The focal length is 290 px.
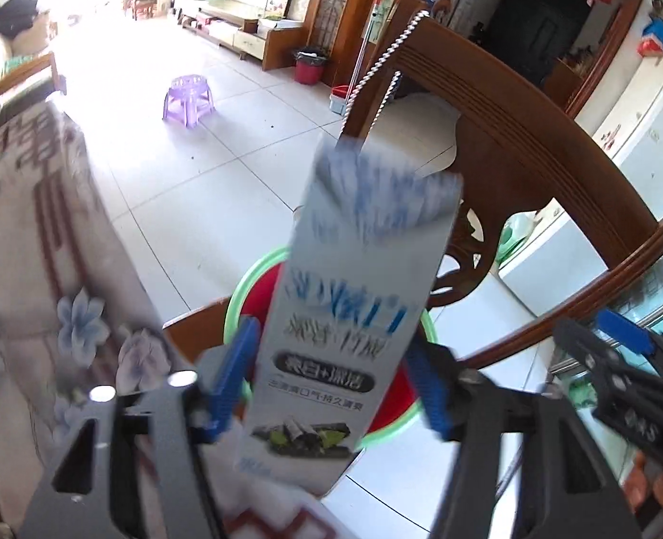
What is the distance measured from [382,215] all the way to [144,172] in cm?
145.5

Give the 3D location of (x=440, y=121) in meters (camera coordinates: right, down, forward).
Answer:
(0.914, -1.218, 2.108)

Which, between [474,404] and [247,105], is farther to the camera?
[247,105]

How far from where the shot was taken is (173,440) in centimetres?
5.3

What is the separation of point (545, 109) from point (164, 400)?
0.366 meters

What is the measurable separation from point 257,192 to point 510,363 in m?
1.413

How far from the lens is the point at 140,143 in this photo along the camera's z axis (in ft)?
3.993

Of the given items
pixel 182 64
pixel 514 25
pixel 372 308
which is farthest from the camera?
pixel 514 25

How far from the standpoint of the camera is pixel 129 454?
0.051 m

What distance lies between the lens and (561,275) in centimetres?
110.6

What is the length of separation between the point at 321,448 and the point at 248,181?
4.291 feet

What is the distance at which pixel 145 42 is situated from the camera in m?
1.888

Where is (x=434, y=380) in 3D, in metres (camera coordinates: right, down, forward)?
(0.031, 0.034, 0.081)

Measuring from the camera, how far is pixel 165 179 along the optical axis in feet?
3.768

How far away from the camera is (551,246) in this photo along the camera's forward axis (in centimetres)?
107.2

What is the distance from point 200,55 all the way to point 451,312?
107.81 inches

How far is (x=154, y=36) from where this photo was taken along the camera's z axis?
200.1 centimetres

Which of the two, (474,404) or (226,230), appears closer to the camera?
(474,404)

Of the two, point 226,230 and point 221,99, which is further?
point 221,99

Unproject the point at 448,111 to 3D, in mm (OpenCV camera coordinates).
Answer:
(1095, -1436, 2281)

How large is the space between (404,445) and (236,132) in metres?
1.661

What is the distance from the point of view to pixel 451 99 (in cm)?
27.6

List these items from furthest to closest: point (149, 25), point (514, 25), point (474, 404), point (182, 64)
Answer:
point (149, 25) → point (514, 25) → point (182, 64) → point (474, 404)
